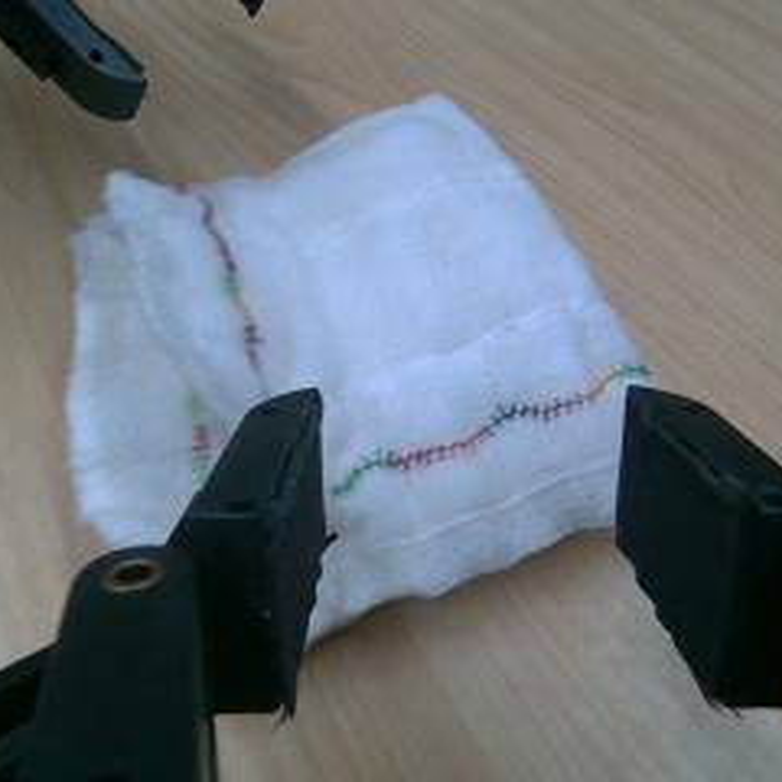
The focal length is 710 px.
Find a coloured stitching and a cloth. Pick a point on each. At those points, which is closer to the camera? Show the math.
Coloured stitching: pixel (386, 461), depth ≈ 16.3 cm
Cloth: pixel (373, 275), depth ≈ 18.6 cm
Compare the depths: 16.3 < 18.6
Closer to the camera: coloured stitching
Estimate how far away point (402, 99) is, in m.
0.285
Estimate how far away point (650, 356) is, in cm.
21.1
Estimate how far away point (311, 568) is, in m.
0.089
